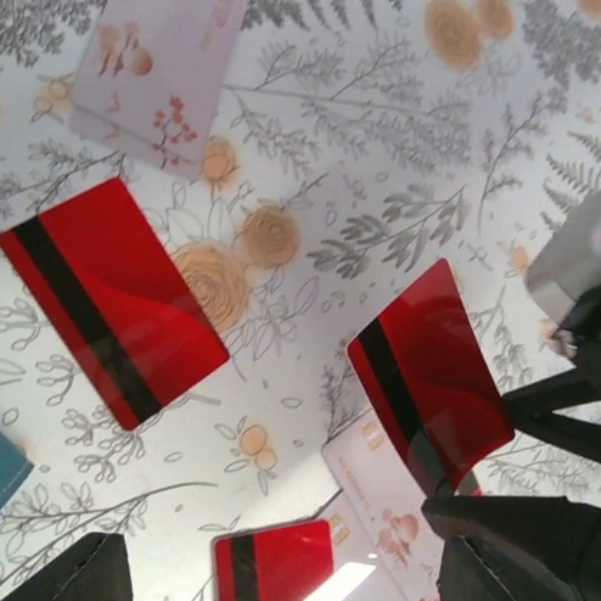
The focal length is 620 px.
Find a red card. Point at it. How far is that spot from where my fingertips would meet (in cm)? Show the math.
Where the fingertips would meet: pixel (288, 567), depth ~ 9.5 cm
Red card: pixel (85, 251), depth ~ 23.3 cm
Ahead = object depth - fingertip depth = 23.3 - 9.5 = 13.8 cm
Right of the fingertips ~ -7.4 cm
Down from the fingertips ~ -6.8 cm
Straight-line distance = sqrt(ahead**2 + right**2 + down**2) = sqrt(13.8**2 + (-7.4)**2 + (-6.8)**2) = 17.1 cm
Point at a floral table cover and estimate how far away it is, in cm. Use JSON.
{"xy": [428, 121], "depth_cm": 32.6}
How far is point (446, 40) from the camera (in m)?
0.339
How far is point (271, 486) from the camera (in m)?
0.261
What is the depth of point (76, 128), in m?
0.236
